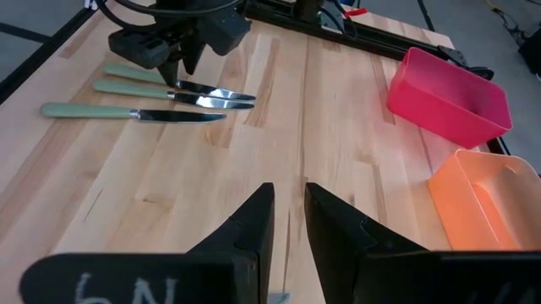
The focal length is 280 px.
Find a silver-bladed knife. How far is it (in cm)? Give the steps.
Location: (104, 85)
Opposite edges: (93, 84), (251, 108)
Apparent size = sqrt((251 - 93)^2 + (108 - 84)^2) = 160 px
Actual size: about 21.7 cm
Distance from the camera = focal length * actual size / apparent size = 280 * 21.7 / 160 = 38.0 cm
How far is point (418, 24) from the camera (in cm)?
275.4
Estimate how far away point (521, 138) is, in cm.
201.2
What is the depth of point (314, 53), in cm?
53.8
